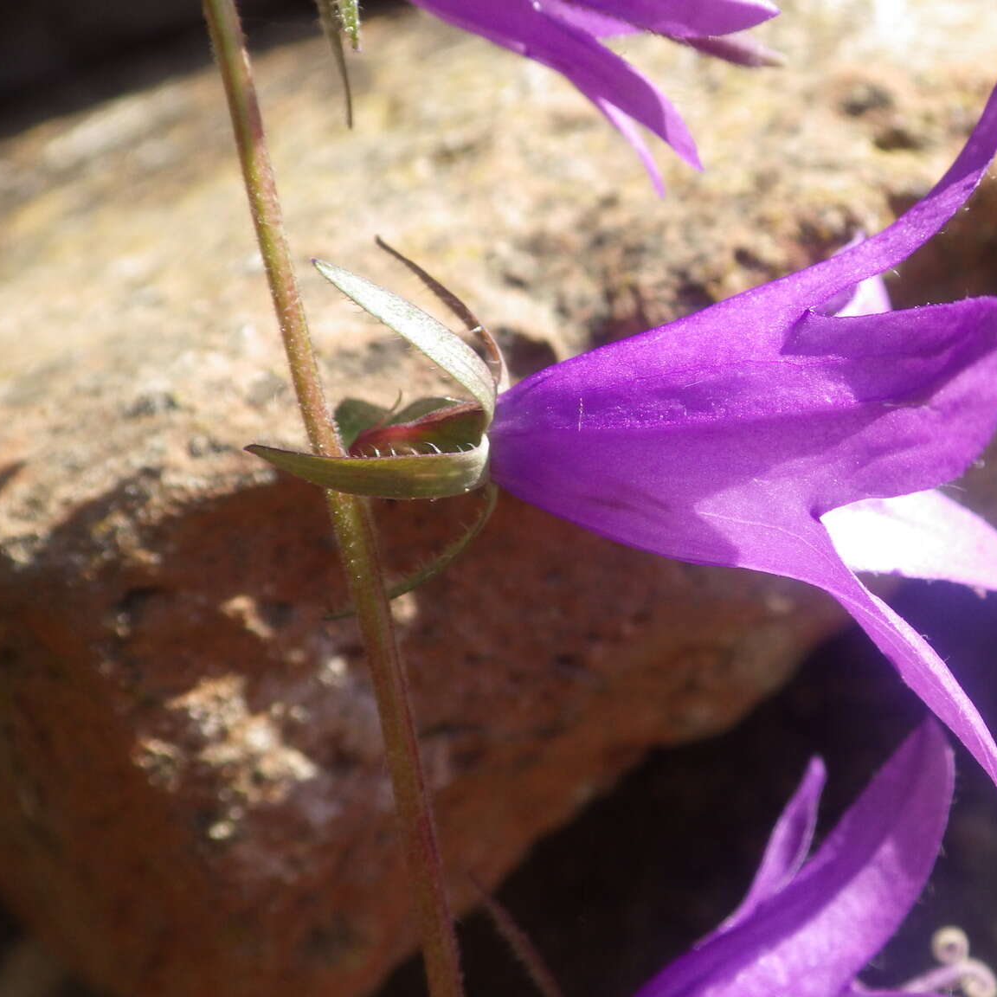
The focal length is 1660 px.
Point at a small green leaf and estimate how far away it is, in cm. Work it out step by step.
Location: (387, 472)
Edges: (247, 451), (486, 476)
Apparent size = √((486 − 247)² + (476 − 451)²) = 240 px
Real size ≈ 1.0 cm
Distance = focal length × real size / apparent size = 1660 × 1.0 / 240 = 6.9 cm
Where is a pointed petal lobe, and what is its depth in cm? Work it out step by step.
Location: (784, 845)
Edges: (717, 934), (825, 765)
Apparent size = √((825 − 717)² + (934 − 765)²) = 201 px
Real size ≈ 1.1 cm
Distance = focal length × real size / apparent size = 1660 × 1.1 / 201 = 9.1 cm
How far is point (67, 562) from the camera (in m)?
0.091
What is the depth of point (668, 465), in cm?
7.4
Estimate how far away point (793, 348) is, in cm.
7.1
